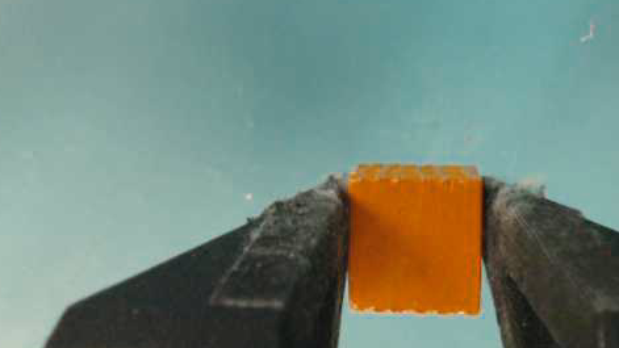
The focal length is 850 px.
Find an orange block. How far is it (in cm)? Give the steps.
Pixel: (415, 216)
Edges: (350, 238), (480, 240)
Size in pixels = √((480 − 350)² + (240 − 238)²) = 130 px
Real size ≈ 2.2 cm
Distance from the camera = focal length × real size / size in pixels = 850 × 2.2 / 130 = 14.4 cm
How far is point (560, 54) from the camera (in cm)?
23.4
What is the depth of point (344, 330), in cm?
24.7
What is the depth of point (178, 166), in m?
0.246
